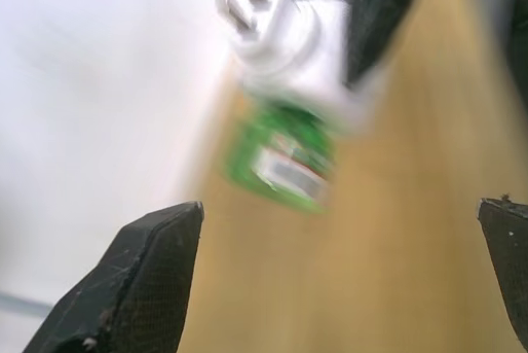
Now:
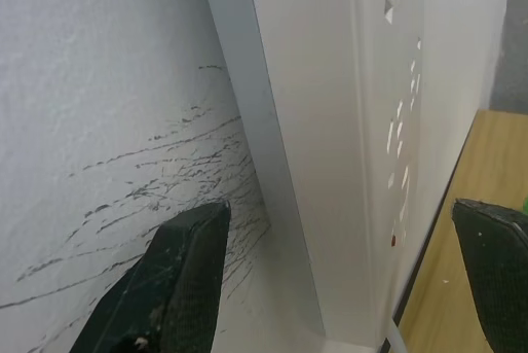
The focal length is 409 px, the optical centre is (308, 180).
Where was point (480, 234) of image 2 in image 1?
on the gripper
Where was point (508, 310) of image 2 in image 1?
on the gripper
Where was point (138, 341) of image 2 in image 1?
on the gripper
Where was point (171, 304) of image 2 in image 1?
on the gripper
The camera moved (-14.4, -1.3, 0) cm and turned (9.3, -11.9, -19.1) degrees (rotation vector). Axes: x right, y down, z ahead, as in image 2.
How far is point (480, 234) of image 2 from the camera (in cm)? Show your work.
In image 1: it moves with the camera, so can't triangulate
Depth: about 8.5 cm
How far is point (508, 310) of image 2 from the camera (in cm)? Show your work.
In image 1: it moves with the camera, so can't triangulate
Depth: about 7.3 cm
